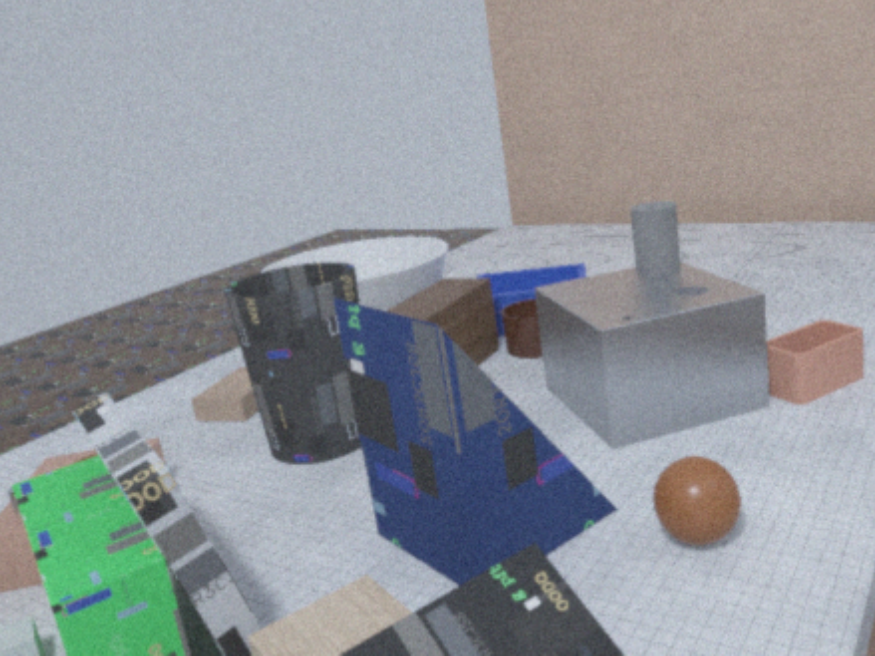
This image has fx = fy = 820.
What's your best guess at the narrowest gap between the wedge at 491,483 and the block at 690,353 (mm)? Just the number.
51

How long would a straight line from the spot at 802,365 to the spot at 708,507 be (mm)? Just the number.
186

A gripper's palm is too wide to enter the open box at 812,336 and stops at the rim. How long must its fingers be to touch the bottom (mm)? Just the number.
32

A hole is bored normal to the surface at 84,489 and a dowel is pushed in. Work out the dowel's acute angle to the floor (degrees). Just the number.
90

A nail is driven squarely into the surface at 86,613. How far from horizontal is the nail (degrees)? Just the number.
0

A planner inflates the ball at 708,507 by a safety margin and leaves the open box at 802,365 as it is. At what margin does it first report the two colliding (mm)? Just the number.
148

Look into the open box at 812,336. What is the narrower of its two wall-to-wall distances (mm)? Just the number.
30

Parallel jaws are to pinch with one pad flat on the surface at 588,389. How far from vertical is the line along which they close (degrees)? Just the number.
90

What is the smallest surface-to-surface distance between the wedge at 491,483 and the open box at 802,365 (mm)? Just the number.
168

